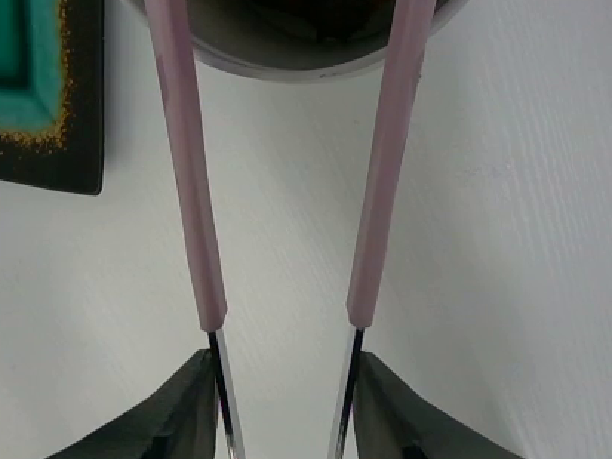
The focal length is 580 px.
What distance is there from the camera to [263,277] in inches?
12.82

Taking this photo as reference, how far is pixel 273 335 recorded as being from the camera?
0.34 m

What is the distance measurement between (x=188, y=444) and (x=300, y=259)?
0.730 feet

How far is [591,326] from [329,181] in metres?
0.16

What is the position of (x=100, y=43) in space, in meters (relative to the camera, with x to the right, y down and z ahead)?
(-0.094, -0.084, 0.271)

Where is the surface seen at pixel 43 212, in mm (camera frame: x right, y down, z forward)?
(-149, -9, 326)

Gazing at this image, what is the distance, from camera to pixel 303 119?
11.53 inches

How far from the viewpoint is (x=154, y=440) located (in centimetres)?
8.4

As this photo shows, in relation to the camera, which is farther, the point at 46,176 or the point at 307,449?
the point at 307,449

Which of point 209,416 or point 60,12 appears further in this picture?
point 60,12

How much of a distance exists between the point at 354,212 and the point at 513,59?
4.03 inches

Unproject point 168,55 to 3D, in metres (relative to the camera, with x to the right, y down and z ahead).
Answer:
(-0.026, -0.032, 0.111)

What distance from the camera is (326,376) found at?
1.130 feet

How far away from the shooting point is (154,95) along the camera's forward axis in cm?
29.7

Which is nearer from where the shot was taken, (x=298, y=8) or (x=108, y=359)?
(x=298, y=8)

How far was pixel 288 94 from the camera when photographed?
289 mm

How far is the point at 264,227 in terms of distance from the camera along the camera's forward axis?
1.033 feet

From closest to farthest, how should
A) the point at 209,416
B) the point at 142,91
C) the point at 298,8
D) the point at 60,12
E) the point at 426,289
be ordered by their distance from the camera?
1. the point at 209,416
2. the point at 298,8
3. the point at 60,12
4. the point at 142,91
5. the point at 426,289

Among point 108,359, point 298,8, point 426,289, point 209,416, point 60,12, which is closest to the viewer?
point 209,416

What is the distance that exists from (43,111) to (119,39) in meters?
0.05

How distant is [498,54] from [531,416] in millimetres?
208

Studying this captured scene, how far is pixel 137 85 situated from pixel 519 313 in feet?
0.77

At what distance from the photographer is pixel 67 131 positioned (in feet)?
0.96
